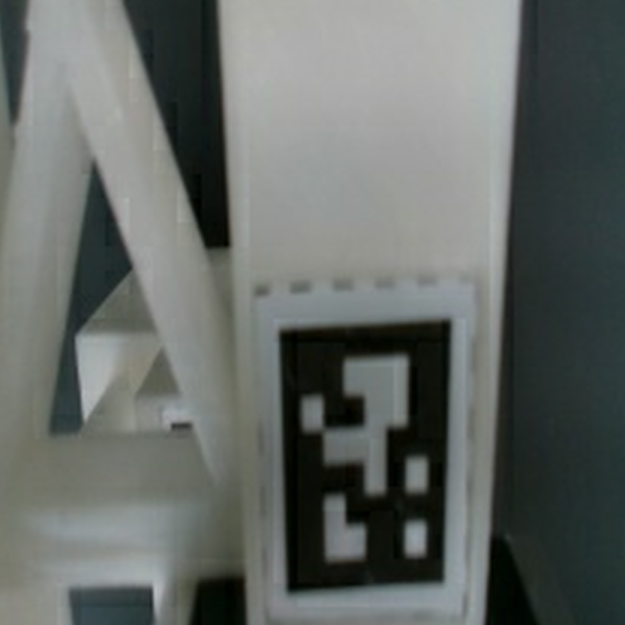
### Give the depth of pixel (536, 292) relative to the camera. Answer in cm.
approximately 22.9 cm

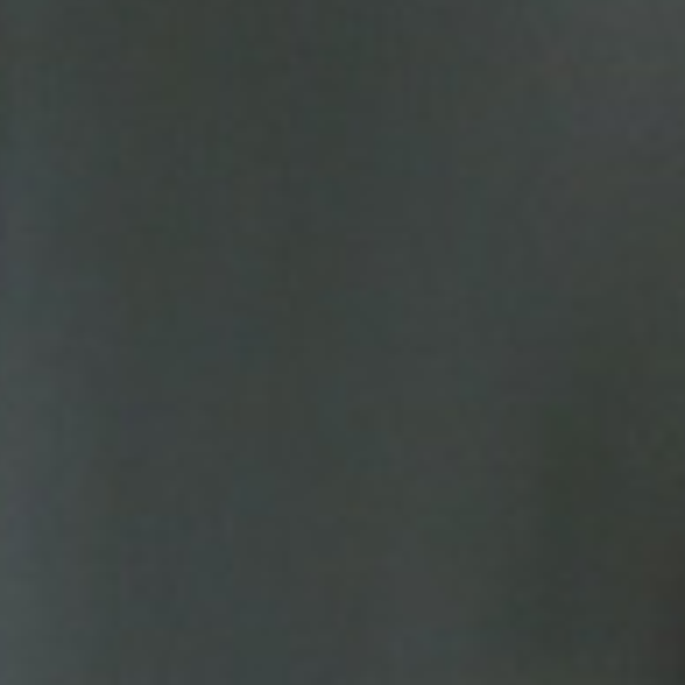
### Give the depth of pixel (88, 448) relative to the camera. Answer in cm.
approximately 18.1 cm

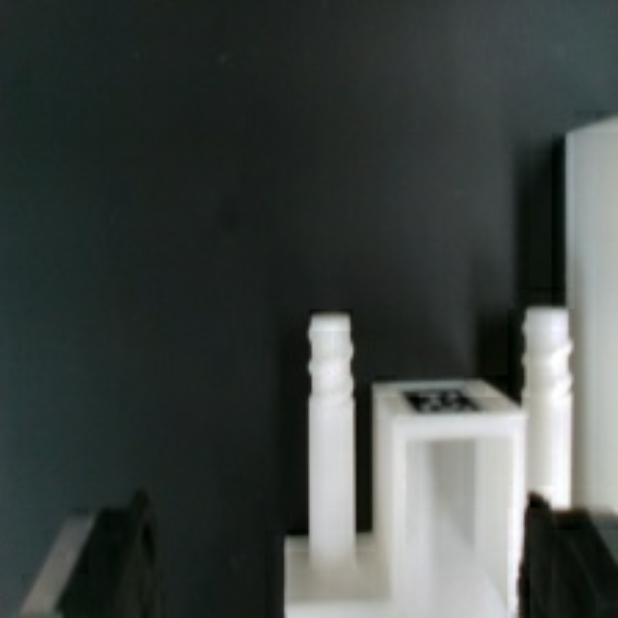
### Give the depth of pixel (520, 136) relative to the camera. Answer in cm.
approximately 15.4 cm

